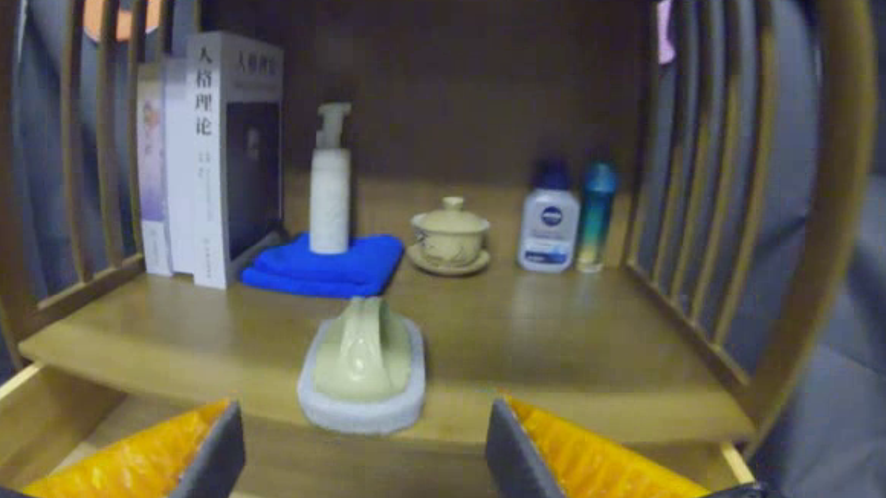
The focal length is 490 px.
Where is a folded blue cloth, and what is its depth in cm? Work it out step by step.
Location: (324, 268)
Edge pixels: (241, 268), (397, 265)
Span in the image = sqrt((397 - 241)**2 + (268 - 265)**2) = 156 px
True span ~ 15.7 cm
Distance = focal length * true span / span in the image = 490 * 15.7 / 156 = 49.3 cm
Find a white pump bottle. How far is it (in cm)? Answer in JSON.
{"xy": [330, 184], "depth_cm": 53.5}
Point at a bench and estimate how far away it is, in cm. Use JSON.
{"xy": [549, 355], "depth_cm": 34.8}
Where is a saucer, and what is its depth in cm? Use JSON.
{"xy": [469, 269], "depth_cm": 50.6}
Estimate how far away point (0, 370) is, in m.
0.985
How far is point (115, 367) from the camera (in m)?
0.294
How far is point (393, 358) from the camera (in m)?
0.279
